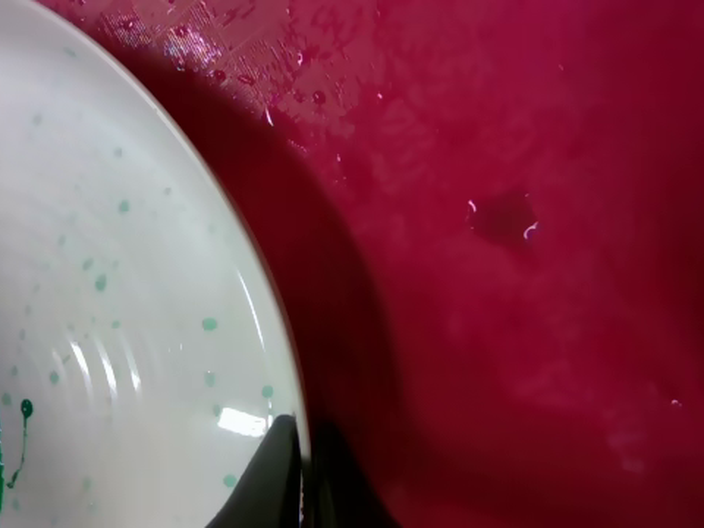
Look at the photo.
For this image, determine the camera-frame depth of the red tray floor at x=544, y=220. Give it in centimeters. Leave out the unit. 8.3
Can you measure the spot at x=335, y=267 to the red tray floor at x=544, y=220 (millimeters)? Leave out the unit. 38
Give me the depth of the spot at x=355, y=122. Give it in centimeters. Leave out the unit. 8.7
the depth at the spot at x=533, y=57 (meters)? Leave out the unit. 0.079
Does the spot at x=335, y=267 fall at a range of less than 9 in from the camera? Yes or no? yes
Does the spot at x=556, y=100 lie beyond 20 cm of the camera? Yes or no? no
